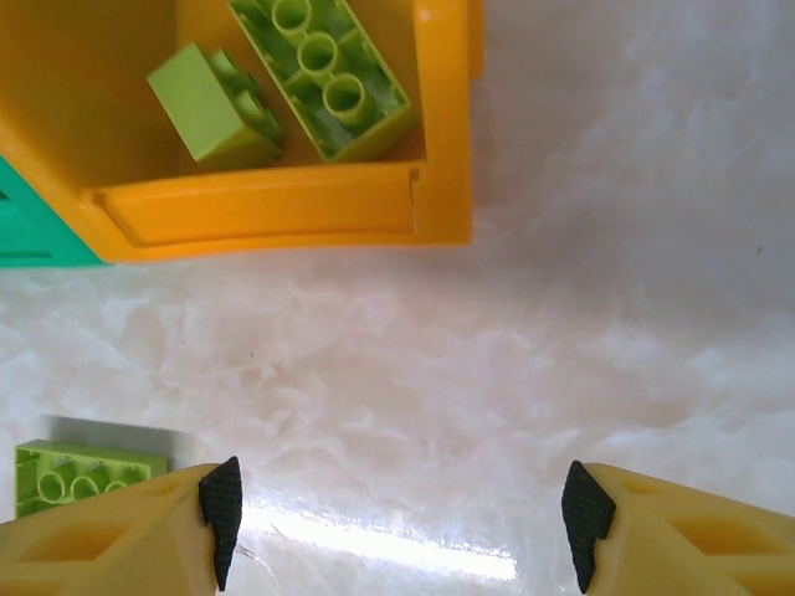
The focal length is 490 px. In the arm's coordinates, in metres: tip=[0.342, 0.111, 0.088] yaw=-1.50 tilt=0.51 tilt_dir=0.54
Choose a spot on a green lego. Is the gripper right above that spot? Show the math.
Green lego: at (75, 478)
Spot straight below the gripper: (454, 405)
Offset right in the picture ≈ -0.151 m
Offset up in the picture ≈ -0.035 m
Picture right, in the arm's axes = (cos(yaw), sin(yaw)) = (cos(-1.50), sin(-1.50)) = (0.071, -0.997)
Picture up, in the arm's axes = (-sin(yaw), cos(yaw)) = (0.997, 0.071)
Move = offset right * picture right + offset up * picture up = -0.151 * (0.071, -0.997) + (-0.035) * (0.997, 0.071) = (-0.046, 0.148) m
Target = tip + move = (0.342, 0.111) + (-0.046, 0.148) = (0.296, 0.259) m
Length of the move = sqrt((-0.046)^2 + 0.148^2) = 0.155 m
Lined up (within 0.02 m)? 0.155 >= 0.02, so no
